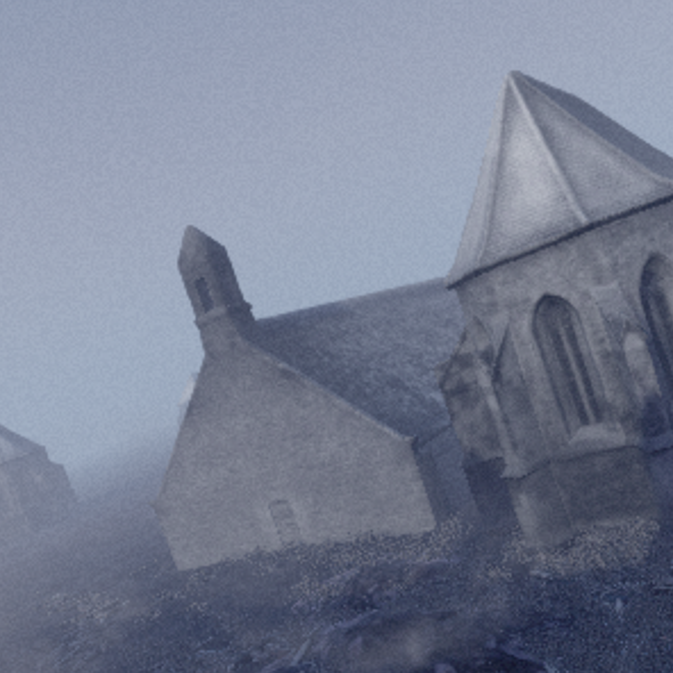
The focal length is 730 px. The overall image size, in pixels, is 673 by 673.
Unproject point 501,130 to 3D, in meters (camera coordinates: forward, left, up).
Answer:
(19.96, -4.39, 5.29)

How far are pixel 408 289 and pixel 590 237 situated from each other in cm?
2401

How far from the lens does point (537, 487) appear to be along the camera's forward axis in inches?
711

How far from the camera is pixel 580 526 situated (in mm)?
18269

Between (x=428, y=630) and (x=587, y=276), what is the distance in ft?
29.7

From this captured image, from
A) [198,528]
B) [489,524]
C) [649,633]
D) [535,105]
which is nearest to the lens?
[649,633]

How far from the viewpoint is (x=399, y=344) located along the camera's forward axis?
32.9 metres

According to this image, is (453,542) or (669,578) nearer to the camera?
(669,578)

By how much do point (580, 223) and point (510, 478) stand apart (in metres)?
6.42

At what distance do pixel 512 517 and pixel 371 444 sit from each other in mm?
5885

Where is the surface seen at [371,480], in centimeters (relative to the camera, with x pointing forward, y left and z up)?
(2536, -128, -523)

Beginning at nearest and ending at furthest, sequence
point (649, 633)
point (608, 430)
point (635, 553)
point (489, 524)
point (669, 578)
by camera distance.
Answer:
point (649, 633) < point (669, 578) < point (635, 553) < point (608, 430) < point (489, 524)

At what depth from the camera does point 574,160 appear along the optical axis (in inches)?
734

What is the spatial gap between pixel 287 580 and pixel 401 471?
540 cm

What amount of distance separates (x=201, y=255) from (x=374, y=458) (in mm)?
10206

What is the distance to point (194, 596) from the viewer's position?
26.2 m

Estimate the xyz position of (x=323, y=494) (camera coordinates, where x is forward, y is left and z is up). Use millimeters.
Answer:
(26823, 444, -6046)

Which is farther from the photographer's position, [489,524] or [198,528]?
[198,528]

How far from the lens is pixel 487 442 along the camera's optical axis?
21199mm

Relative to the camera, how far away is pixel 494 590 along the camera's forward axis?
16.8 metres

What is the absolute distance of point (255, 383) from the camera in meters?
27.8

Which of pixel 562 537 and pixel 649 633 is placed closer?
pixel 649 633

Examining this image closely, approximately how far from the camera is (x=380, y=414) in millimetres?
26131
